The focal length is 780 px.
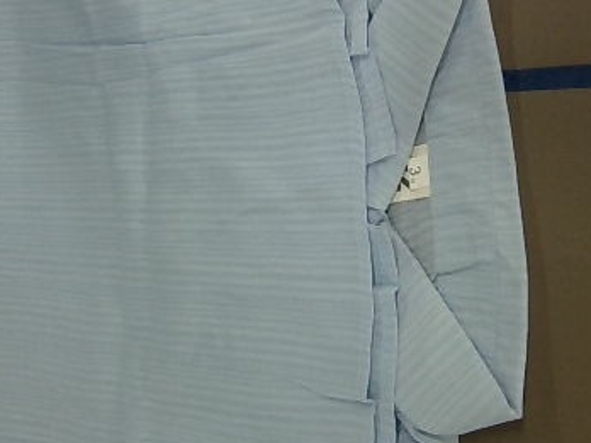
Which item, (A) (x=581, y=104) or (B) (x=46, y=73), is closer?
(A) (x=581, y=104)

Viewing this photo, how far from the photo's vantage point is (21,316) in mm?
519

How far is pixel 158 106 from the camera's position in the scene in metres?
0.462

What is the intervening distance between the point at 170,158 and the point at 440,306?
0.606ft

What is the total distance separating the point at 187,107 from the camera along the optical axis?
44.7 centimetres

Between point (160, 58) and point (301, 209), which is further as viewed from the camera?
point (160, 58)

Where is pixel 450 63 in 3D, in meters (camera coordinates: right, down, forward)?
(0.071, -0.073, 0.356)

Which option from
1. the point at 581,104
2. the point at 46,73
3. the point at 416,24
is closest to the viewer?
the point at 581,104

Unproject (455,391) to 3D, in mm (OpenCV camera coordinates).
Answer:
(71, 75, 345)

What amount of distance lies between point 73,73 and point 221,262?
0.559ft

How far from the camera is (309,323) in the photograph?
1.298 ft

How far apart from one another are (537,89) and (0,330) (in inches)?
14.90

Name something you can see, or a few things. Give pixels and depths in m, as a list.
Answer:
- neck label [411,179]: 0.366 m

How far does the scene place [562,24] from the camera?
328 millimetres

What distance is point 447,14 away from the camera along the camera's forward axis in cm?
35.6

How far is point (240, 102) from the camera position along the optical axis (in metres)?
0.423

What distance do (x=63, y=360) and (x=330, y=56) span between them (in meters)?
0.255

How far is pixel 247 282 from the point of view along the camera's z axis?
42.0 cm
